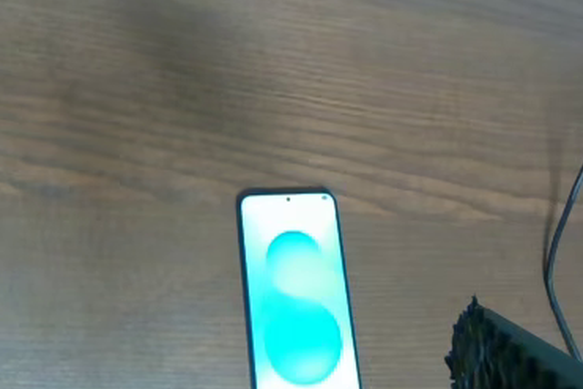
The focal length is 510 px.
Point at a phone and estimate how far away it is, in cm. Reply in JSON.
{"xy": [300, 318], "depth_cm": 34.9}
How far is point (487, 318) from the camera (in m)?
0.09
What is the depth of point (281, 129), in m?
0.40
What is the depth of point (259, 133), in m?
0.39
